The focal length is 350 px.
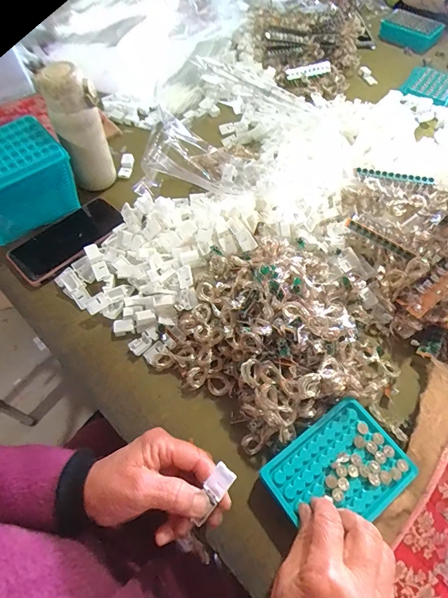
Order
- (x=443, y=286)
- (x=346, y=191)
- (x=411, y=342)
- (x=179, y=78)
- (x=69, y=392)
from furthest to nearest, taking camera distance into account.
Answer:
1. (x=69, y=392)
2. (x=179, y=78)
3. (x=346, y=191)
4. (x=411, y=342)
5. (x=443, y=286)

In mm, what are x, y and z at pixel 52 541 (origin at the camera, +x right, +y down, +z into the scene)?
(-136, 193, 275)

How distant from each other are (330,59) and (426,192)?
17.19 inches

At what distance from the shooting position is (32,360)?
120.5cm

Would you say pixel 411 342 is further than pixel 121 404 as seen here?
Yes

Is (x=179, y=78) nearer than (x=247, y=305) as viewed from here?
No

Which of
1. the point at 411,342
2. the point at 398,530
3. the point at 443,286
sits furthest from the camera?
the point at 411,342

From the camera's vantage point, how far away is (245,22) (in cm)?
81.5

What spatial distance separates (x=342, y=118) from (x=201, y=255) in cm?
41.3

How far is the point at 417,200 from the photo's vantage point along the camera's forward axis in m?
0.50

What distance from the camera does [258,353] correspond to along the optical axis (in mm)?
378

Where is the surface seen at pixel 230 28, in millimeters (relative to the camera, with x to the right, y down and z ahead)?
(17, -706, 904)

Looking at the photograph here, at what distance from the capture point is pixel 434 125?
2.215ft

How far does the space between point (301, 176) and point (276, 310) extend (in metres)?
0.23

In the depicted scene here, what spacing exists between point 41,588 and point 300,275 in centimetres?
34.8

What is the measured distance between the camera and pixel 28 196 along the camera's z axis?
0.47m

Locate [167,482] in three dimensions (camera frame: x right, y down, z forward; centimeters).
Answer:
(-4.8, 15.5, 29.3)

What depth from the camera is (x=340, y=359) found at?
38.8 cm

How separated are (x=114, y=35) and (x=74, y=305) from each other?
794 mm

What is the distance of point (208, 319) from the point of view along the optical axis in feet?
1.39

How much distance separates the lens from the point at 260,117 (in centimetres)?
67.1

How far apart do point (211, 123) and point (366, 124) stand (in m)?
0.29

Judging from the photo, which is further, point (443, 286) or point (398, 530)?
point (443, 286)
